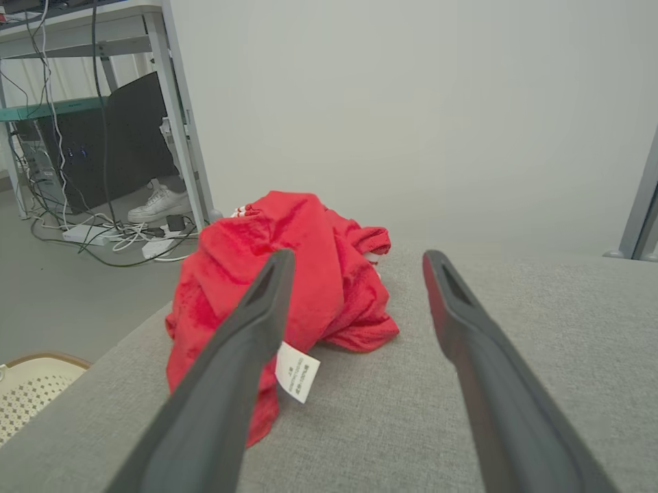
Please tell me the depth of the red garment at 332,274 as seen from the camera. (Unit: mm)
254 mm from the camera.
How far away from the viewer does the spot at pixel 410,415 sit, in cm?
Close to 22.0 cm.
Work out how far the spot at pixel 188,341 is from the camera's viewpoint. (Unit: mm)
229 mm.
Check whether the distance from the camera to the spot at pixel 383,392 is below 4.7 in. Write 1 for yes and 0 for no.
0
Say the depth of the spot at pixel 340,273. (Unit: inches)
Depth: 10.8 in.
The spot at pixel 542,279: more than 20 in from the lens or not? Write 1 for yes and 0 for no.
0
